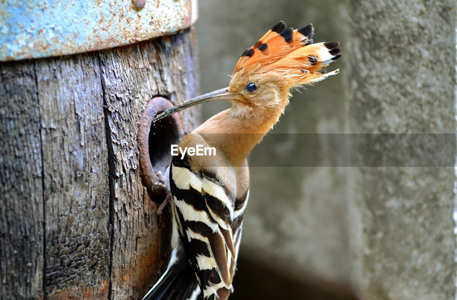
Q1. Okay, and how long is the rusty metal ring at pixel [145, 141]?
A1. 5.6 centimetres

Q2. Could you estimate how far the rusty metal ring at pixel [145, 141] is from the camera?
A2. 34.6 centimetres

